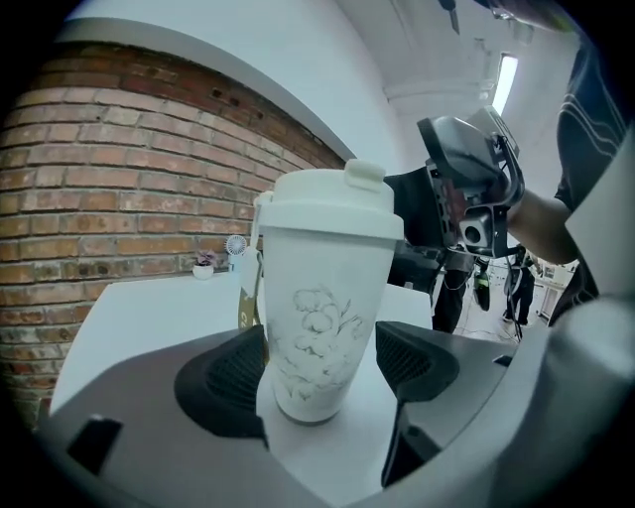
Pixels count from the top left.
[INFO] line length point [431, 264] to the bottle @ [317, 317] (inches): 48.1
